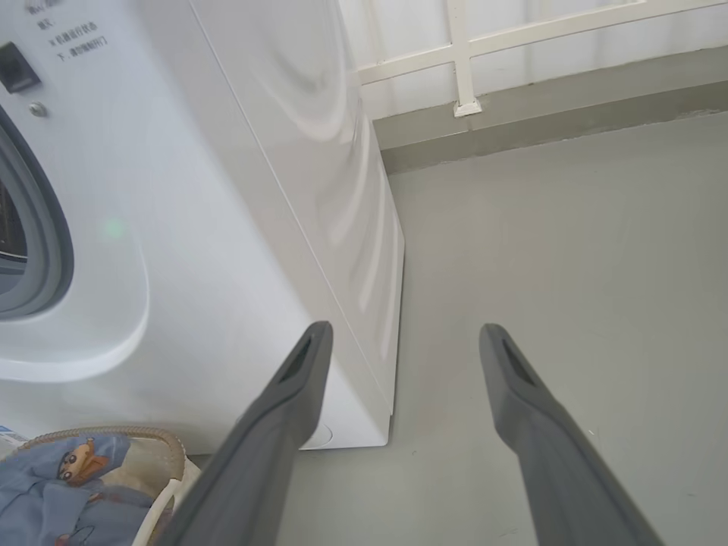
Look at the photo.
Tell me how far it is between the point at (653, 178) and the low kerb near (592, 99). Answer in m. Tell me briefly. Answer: Roughly 0.266 meters in a straight line.
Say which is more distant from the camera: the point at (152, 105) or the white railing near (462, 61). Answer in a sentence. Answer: The white railing near (462, 61), it's more distant.
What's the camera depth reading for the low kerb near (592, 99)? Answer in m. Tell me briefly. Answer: Roughly 0.783 meters.
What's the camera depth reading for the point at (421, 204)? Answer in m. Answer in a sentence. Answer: The point at (421, 204) sits about 0.815 meters away.
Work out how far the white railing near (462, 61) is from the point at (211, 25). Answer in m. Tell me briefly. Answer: Roughly 0.820 meters.
